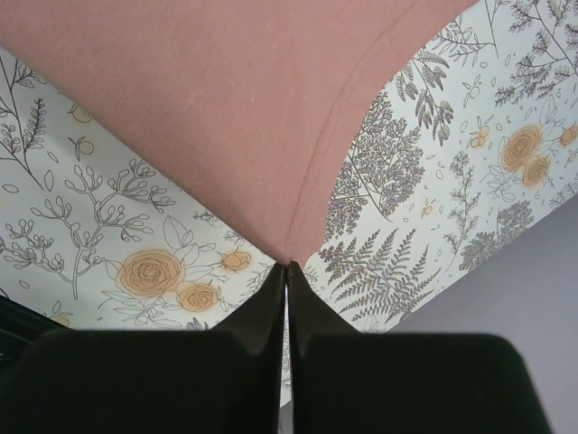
Q1. Depth of the spot at pixel 362,155 from the viewer?
A1. 23.9 centimetres

Q2. Not the pixel distance, the real one: how far is the spot at pixel 303,28 from the spot at pixel 362,155?
A2. 9.3 centimetres

Q3. Which of the spot at pixel 303,28 or the spot at pixel 114,61 is the shorter distance from the camera?
A3. the spot at pixel 114,61

Q4. Could you figure out which of the spot at pixel 239,212 and the spot at pixel 13,188 is farther away?
A4. the spot at pixel 13,188

Q5. In terms of distance from the camera, does the spot at pixel 144,347 exceed the spot at pixel 475,287?
A5. no

Q6. Distance of the spot at pixel 239,212 relative to the spot at pixel 13,188?
A6. 11.9 centimetres

